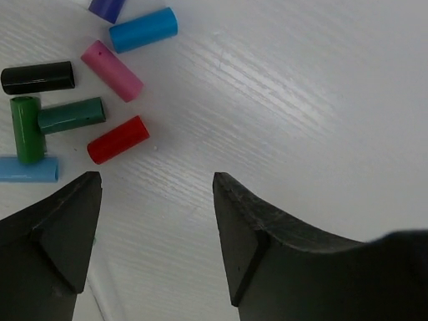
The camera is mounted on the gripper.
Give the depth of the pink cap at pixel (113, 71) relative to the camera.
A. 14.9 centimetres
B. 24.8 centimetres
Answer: A.
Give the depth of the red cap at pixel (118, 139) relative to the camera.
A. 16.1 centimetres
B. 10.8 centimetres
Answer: A.
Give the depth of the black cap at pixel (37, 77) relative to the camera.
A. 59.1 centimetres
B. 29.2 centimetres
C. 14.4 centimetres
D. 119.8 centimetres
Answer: C.
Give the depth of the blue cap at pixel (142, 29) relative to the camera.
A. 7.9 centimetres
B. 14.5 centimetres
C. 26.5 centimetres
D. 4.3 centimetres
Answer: B.
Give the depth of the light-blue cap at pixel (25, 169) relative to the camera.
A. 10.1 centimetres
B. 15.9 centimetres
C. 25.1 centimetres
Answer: B.
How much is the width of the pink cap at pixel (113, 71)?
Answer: 1.2 centimetres
